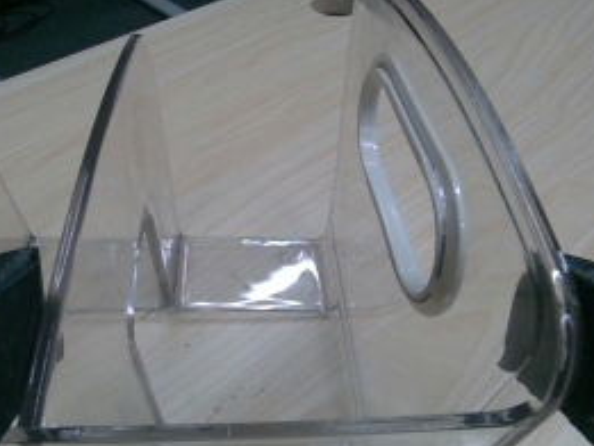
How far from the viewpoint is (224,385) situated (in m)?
0.212

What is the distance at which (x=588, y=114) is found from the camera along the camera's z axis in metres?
0.372

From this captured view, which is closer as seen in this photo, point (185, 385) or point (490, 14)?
point (185, 385)

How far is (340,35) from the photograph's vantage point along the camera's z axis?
0.441 metres

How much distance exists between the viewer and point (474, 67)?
41.3 cm

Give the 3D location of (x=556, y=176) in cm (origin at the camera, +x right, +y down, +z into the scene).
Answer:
(15.7, -2.8, 32.3)

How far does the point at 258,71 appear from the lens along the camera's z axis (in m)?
0.395

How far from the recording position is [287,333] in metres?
0.233

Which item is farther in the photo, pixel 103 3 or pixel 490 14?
pixel 103 3

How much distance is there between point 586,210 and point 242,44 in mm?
283

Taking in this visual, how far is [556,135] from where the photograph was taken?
0.353 meters

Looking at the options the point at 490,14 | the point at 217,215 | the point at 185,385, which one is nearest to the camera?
the point at 185,385

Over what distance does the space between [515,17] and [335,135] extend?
0.825 feet

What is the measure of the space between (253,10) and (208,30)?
5.7 cm

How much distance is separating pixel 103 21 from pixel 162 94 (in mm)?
1757

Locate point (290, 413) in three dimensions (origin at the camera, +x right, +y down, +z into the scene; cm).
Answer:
(-0.3, 8.0, 20.6)

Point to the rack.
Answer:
(438, 187)

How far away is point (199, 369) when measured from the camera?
0.216 meters
